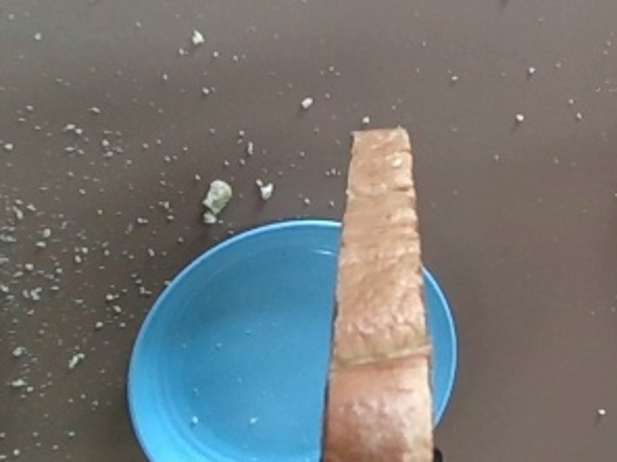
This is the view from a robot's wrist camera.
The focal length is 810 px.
Prompt: Which is farther from the spot the photo was taken from, the surface at <205, 78> or the surface at <570, 408>? Answer in a sentence.
Response: The farther one is the surface at <570, 408>.

Prompt: depth from camera for the surface at <78, 73>
Use cm. Answer in a sentence.
Response: I'd estimate 44.5 cm.

Prompt: How far away from the viewer does the surface at <526, 344> sit (cm)? Answer in a sentence.
Response: Its depth is about 55.0 cm.

Prompt: Say how far the surface at <597, 221> is from the surface at <570, 408>. Use cm. Answer in a sentence.
Response: It's about 14.3 cm.

Prompt: What distance separates the surface at <274, 263> from the camera (cm)? Answer in a sentence.
Response: I'd say 48.7 cm.

Prompt: Along the viewing direction, how far away is the surface at <163, 271> (cm)? Answer in a sentence.
Response: It's roughly 48.7 cm from the lens.

Prompt: Report the depth value at the surface at <597, 221>. Use cm. Tell me briefly.
Response: Maybe 53.2 cm.

